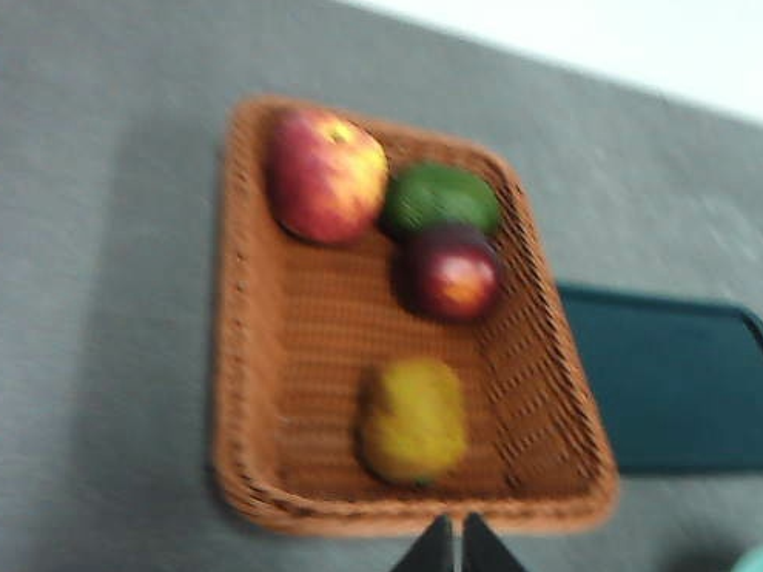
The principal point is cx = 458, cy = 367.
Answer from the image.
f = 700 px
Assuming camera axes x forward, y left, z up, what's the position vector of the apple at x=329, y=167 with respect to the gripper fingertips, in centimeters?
(27.7, 7.5, 14.4)
